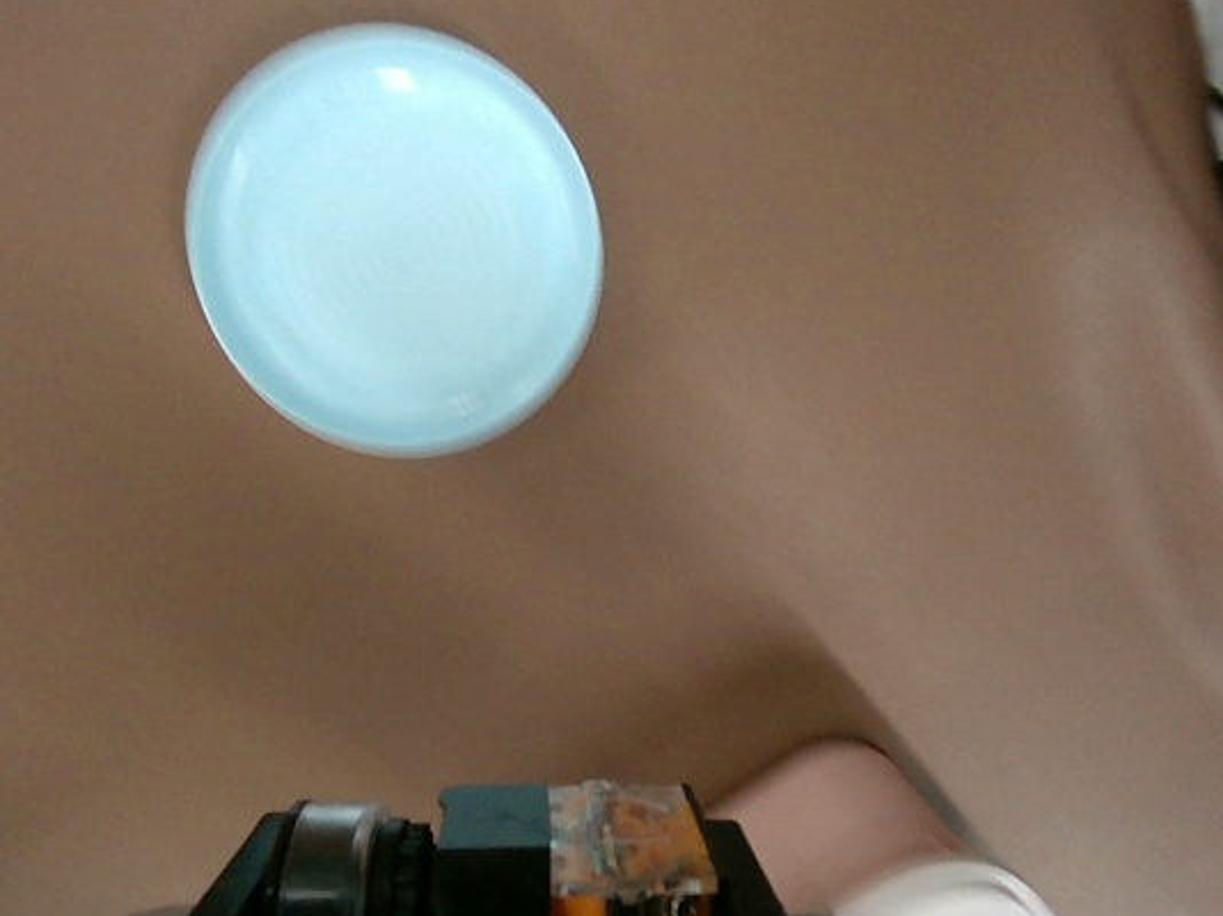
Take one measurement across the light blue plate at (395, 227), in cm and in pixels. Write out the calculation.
Actual size ≈ 18.7 cm
Opposite edges: (188, 240), (601, 240)
Apparent size = 601 - 188 = 413 px
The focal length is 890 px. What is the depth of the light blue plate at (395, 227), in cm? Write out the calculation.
Depth = focal length * actual size / apparent size = 890 * 18.7 / 413 = 40.3 cm
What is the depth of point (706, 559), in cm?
52.2
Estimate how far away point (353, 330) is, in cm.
43.1
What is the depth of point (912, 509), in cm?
52.5
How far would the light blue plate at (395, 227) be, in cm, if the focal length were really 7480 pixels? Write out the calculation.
Depth = focal length * actual size / apparent size = 7480 * 18.7 / 413 = 338.7 cm
